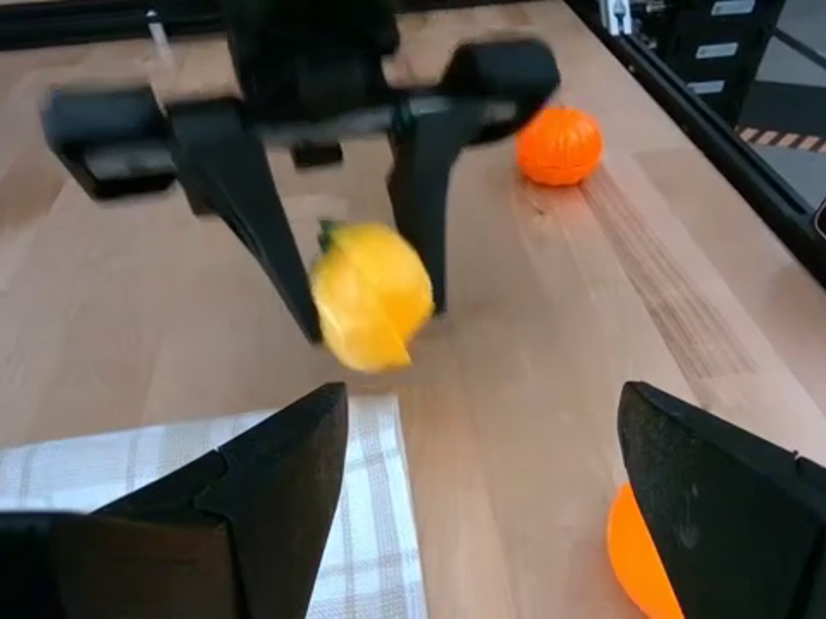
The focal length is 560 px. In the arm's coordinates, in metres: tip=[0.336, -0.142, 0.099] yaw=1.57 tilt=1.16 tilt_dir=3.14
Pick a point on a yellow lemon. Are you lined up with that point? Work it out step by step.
Yellow lemon: pixel (372, 284)
Spot straight below the gripper: (460, 602)
Gap right in the picture ≈ -0.028 m
Gap up in the picture ≈ 0.076 m
Picture right, in the arm's axes = (cos(yaw), sin(yaw)) = (cos(1.57), sin(1.57)) = (0.001, 1.000)
Picture up, in the arm's axes = (-sin(yaw), cos(yaw)) = (-1.000, 0.001)
Move = gap right × picture right + gap up × picture up = -0.028 × (0.001, 1.000) + 0.076 × (-1.000, 0.001) = (-0.076, -0.028) m
Goal = tip + move = (0.336, -0.142) + (-0.076, -0.028) = (0.260, -0.170) m
Length of the move = √((-0.076)² + (-0.028)²) = 0.081 m
Lined up (within 0.02 m)? 0.081 ≥ 0.02, so no
